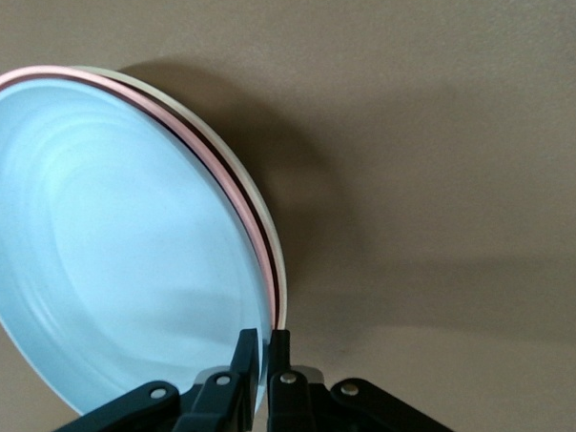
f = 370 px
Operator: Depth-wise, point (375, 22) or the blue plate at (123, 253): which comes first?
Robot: point (375, 22)
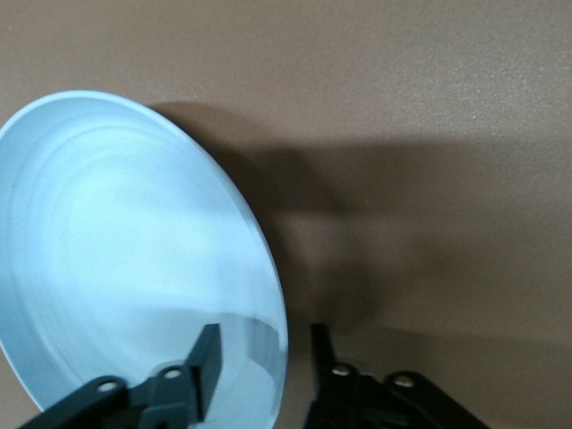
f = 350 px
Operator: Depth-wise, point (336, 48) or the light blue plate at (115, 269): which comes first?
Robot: point (336, 48)
